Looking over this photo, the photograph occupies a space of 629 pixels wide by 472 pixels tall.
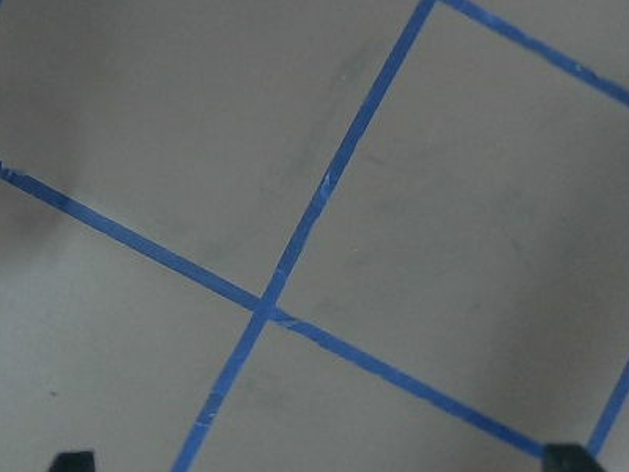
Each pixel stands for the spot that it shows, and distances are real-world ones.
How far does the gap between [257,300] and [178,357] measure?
6.3 cm

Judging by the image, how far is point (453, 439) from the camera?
1.639ft

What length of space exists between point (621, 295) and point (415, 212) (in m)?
0.151

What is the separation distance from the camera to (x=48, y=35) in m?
0.455

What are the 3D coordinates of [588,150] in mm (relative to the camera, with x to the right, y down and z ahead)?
(183, -58, 505)

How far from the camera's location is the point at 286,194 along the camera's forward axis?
479 mm

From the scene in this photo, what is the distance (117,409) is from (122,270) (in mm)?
89

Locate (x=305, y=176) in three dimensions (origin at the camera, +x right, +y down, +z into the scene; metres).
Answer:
(-0.006, -0.039, 0.480)

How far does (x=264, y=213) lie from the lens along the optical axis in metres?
0.478

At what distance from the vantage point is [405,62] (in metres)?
0.486

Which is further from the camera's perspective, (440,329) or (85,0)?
(440,329)

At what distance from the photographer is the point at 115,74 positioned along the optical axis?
1.513 feet

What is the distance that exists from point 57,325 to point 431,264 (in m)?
0.246

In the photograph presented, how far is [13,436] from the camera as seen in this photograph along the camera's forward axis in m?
0.462

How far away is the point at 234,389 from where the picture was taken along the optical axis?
0.479 meters

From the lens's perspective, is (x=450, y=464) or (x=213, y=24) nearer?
(x=213, y=24)

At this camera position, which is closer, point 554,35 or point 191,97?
point 191,97

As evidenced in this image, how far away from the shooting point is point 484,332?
50.0 cm

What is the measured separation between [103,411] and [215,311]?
0.313ft

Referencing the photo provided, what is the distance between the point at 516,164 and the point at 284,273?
0.560ft

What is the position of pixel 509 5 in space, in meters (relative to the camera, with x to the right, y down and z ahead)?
(0.130, -0.154, 0.494)
